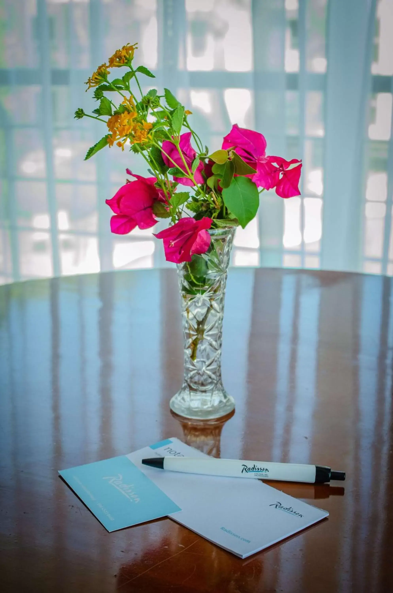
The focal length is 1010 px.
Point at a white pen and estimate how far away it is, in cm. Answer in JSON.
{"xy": [248, 469], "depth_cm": 70.6}
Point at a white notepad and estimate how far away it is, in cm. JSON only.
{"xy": [228, 503], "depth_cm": 67.6}
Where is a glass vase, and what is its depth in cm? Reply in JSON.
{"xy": [203, 330], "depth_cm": 79.2}
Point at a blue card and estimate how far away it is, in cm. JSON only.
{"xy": [118, 493], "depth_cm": 68.7}
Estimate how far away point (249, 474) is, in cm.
70.4
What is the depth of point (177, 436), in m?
0.77
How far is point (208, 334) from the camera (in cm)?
79.4
